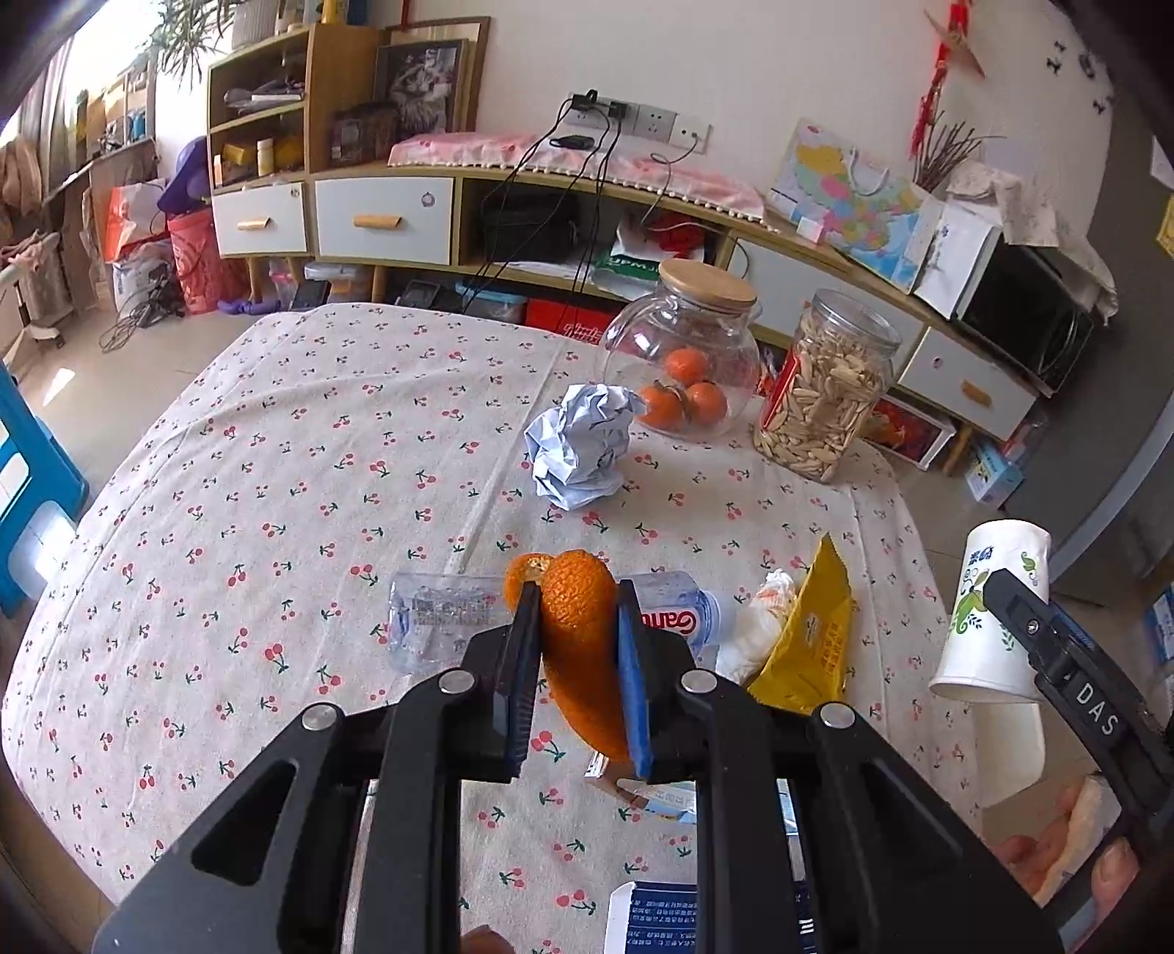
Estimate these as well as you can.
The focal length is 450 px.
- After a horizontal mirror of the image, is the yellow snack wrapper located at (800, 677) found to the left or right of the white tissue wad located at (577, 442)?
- left
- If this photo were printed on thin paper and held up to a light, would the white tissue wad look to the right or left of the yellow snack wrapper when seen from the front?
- left
